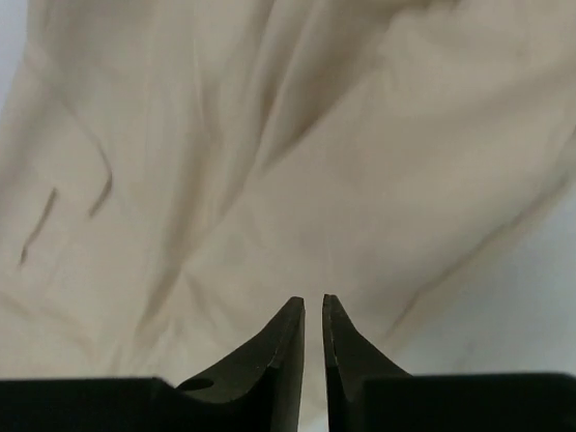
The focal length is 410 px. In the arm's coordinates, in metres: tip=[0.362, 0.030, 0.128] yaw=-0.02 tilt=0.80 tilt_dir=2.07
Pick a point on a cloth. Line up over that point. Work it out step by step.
Cloth: pixel (209, 161)
Where the gripper would land: (388, 259)
Gap right in the picture ≈ -0.126 m
Gap up in the picture ≈ 0.053 m
Picture right, in the arm's axes = (cos(yaw), sin(yaw)) = (cos(-0.02), sin(-0.02)) = (1.000, -0.020)
Picture up, in the arm's axes = (-sin(yaw), cos(yaw)) = (0.020, 1.000)
Move = gap right × picture right + gap up × picture up = -0.126 × (1.000, -0.020) + 0.053 × (0.020, 1.000) = (-0.125, 0.056) m
Goal = tip + move = (0.362, 0.030) + (-0.125, 0.056) = (0.237, 0.086) m
Length of the move = √((-0.125)² + 0.056²) = 0.137 m
Lined up to begin with (within 0.02 m)? 0.137 ≥ 0.02, so no
